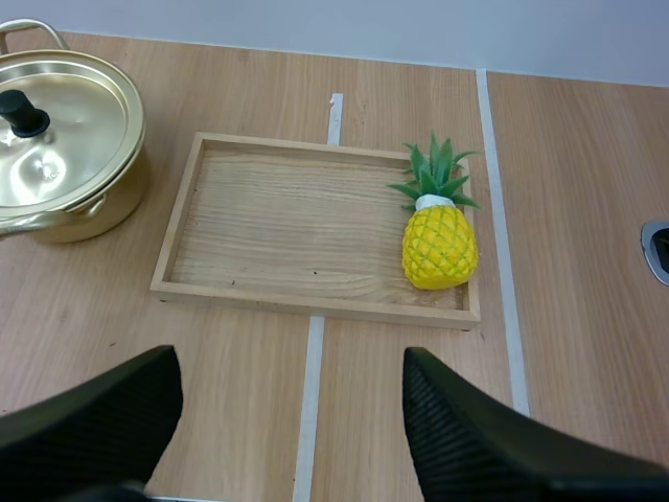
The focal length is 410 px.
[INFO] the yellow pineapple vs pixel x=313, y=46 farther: pixel x=313, y=46
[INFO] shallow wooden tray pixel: x=283, y=220
